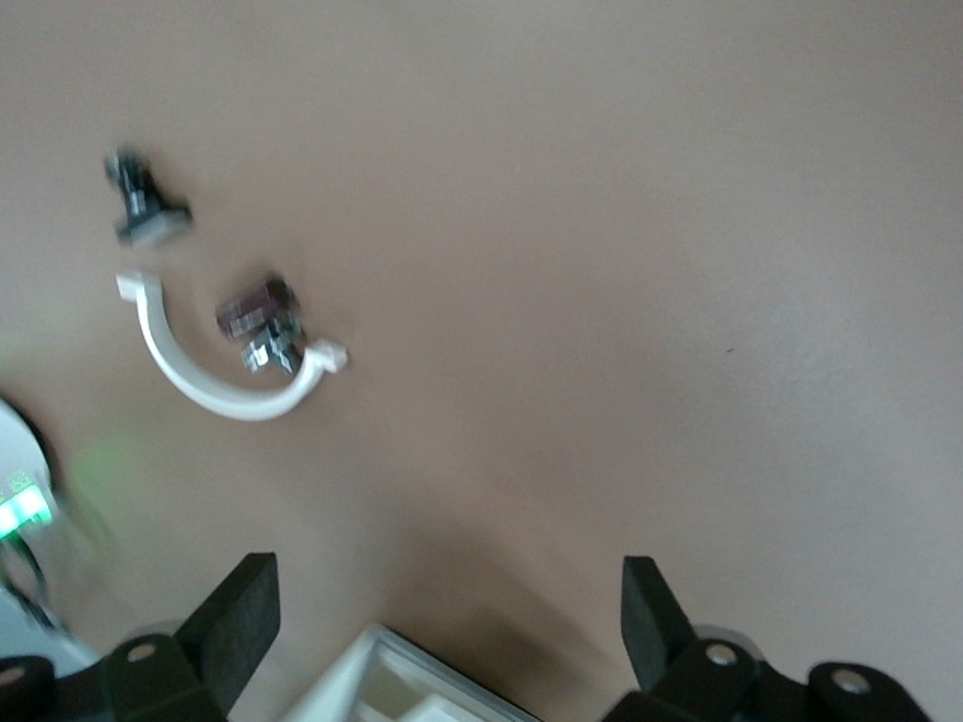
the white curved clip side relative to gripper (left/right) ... left
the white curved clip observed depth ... 51.8 cm
